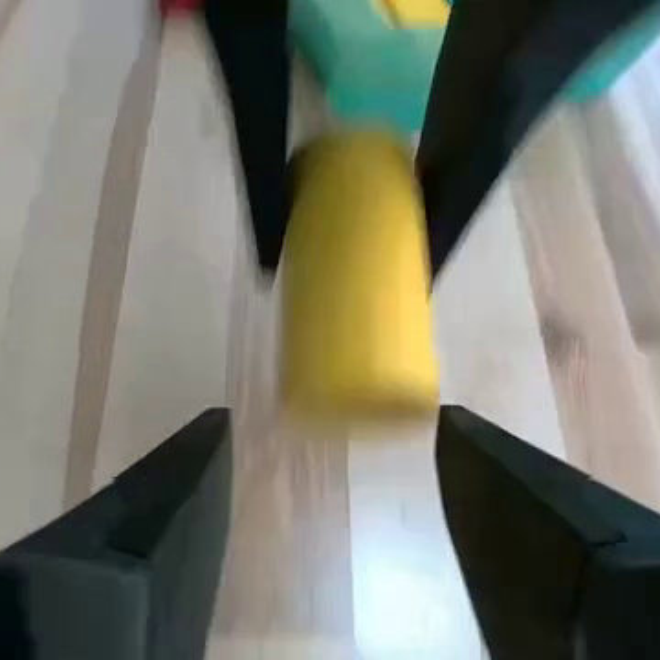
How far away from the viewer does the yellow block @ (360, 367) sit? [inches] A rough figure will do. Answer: Roughly 4 inches from the viewpoint.
